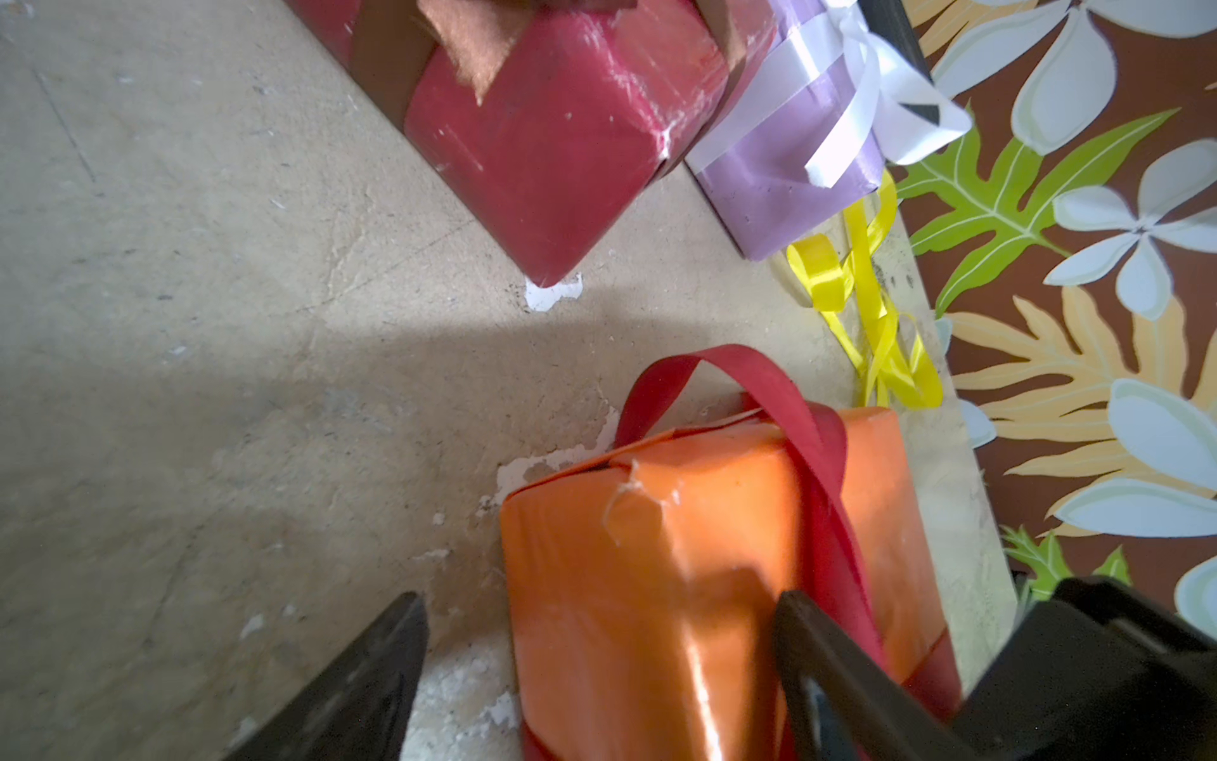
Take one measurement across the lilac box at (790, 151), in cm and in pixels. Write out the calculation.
Real size ≈ 6.0 cm
Edge pixels: (767, 117), (832, 215)
Apparent size = √((832 - 767)² + (215 - 117)²) = 118 px
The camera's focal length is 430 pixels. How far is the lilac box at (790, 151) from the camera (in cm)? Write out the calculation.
Depth = focal length × real size / apparent size = 430 × 6.0 / 118 = 21.9 cm
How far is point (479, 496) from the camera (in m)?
0.138
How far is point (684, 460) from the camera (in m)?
0.094
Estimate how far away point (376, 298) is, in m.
0.132
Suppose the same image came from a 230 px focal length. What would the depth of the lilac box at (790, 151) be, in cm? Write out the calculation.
Depth = focal length × real size / apparent size = 230 × 6.0 / 118 = 11.7 cm
